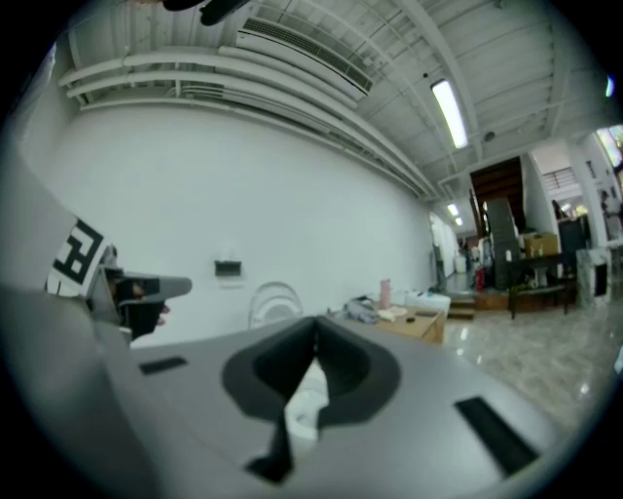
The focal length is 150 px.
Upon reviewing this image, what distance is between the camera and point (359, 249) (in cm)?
161.8

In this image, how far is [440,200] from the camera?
11.212 ft

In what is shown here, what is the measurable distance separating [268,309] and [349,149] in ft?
6.542

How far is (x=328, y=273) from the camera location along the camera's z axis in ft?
4.378

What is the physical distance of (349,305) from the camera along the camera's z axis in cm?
115.2

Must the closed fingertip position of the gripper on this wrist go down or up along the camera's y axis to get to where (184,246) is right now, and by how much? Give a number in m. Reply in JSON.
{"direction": "up", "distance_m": 0.047}

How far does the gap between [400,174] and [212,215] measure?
9.612ft

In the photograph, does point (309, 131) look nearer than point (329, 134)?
Yes

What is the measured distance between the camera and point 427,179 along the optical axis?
2.380 meters

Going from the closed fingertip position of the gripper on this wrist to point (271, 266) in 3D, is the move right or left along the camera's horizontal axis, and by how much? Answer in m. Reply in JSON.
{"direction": "left", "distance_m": 0.324}

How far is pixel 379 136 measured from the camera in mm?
1460

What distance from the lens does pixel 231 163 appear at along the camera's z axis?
99.9 centimetres

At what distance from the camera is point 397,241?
216.6 centimetres

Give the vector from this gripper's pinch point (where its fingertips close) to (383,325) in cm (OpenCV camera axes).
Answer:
(46.3, 48.3, 75.4)

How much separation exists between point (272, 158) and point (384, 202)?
1.775 metres

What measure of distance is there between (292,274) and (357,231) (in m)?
0.924

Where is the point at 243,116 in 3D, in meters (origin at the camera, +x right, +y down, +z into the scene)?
(-0.711, -1.284, 1.095)

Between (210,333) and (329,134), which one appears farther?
(329,134)

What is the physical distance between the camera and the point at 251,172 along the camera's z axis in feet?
3.561

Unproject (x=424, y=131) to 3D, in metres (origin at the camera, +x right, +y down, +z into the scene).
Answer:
(1.637, -1.700, 1.538)

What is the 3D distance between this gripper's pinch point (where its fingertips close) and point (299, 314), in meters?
0.895

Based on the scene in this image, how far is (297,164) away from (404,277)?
225.9 cm

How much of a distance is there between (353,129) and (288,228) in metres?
1.375

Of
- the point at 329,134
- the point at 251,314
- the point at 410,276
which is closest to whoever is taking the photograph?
the point at 251,314

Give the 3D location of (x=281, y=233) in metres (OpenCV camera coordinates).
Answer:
(-0.267, -0.094, 1.155)

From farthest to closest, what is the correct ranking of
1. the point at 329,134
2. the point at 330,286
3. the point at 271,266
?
the point at 329,134, the point at 330,286, the point at 271,266

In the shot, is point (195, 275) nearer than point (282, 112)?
Yes
